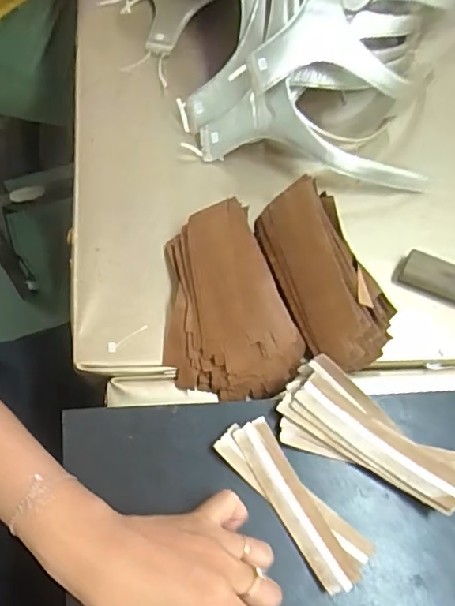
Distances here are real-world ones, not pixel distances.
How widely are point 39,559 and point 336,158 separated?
0.36 m

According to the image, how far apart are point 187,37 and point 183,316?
0.873 ft

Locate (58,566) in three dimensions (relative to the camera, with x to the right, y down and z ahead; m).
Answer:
(-0.091, 0.142, 0.244)

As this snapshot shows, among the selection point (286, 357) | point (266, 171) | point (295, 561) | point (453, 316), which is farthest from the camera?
point (266, 171)

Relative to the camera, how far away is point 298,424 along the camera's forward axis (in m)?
0.35

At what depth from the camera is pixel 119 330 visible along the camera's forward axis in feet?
1.29

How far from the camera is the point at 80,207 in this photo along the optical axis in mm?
438

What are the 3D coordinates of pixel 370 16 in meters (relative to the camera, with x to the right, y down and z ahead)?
(0.108, -0.214, 0.498)

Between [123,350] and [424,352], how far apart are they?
0.23m

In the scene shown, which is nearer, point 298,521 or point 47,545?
point 47,545

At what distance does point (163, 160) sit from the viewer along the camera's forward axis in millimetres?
462

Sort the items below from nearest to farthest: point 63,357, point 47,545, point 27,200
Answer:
point 47,545 < point 63,357 < point 27,200

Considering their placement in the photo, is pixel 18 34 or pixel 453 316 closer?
pixel 453 316

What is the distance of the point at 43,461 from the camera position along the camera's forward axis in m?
0.28

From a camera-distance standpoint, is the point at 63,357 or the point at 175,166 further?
the point at 63,357

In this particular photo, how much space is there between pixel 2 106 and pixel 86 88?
337mm

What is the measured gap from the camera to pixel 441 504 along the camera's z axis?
325mm

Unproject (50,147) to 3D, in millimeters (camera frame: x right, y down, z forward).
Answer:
(-270, -220, 827)

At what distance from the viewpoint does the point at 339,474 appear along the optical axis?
34.5 centimetres

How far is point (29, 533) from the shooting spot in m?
0.25

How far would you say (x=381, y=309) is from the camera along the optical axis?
385 millimetres

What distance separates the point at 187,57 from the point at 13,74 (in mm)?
316

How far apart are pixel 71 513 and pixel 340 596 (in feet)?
0.60
